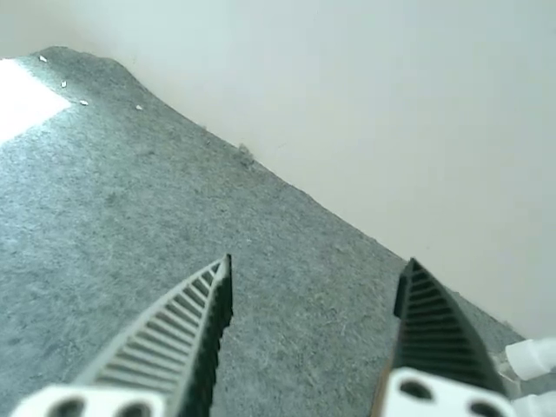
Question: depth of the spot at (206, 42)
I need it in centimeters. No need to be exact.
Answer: ~50 centimeters

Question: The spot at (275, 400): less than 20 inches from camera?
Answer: yes

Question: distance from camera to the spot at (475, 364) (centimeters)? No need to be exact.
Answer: ~8 centimeters

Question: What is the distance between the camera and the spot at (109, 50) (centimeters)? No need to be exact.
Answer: ~57 centimeters

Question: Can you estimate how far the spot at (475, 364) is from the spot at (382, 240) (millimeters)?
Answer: ~456 millimeters

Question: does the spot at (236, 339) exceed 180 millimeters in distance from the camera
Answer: yes

